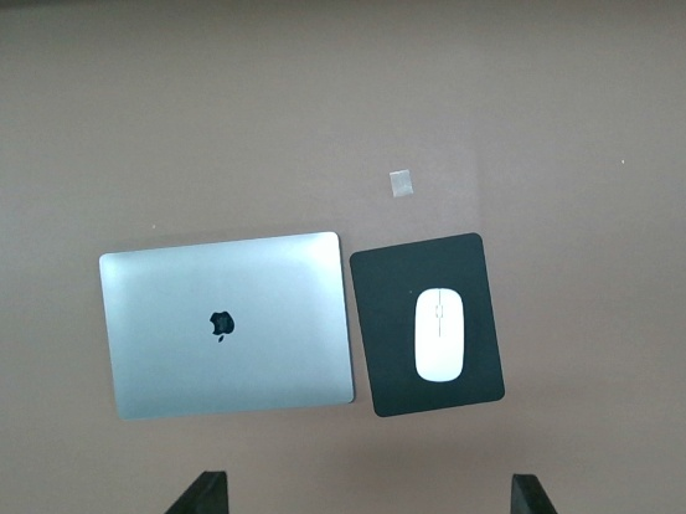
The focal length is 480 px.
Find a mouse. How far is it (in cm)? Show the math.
Pixel: (439, 304)
Opposite edges: (439, 288), (439, 381)
Span in pixels = 381 - 288 = 93 px
True span ≈ 11.3 cm
Depth = focal length · true span / span in pixels = 480 · 11.3 / 93 = 58.3 cm
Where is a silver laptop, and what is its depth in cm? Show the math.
Pixel: (225, 325)
Opposite edges: (108, 339), (345, 316)
Span in pixels = √((345 - 108)² + (339 - 316)²) = 238 px
True span ≈ 30.3 cm
Depth = focal length · true span / span in pixels = 480 · 30.3 / 238 = 61.1 cm
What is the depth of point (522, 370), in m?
0.587
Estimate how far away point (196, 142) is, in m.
0.589
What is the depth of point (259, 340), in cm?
58.9
